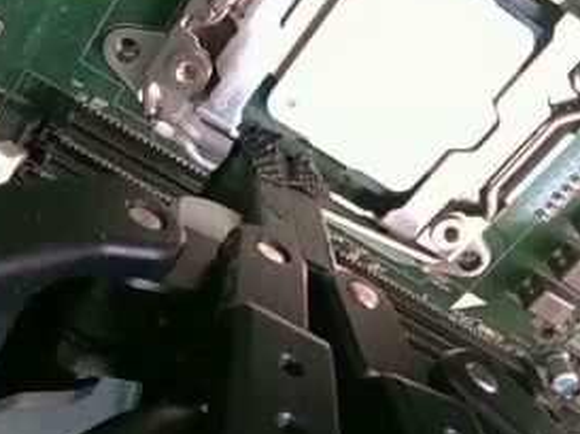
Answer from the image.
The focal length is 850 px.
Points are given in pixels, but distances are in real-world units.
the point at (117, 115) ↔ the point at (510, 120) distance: 3.2 inches
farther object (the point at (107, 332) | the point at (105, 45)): the point at (105, 45)
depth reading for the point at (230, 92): 6.8 inches
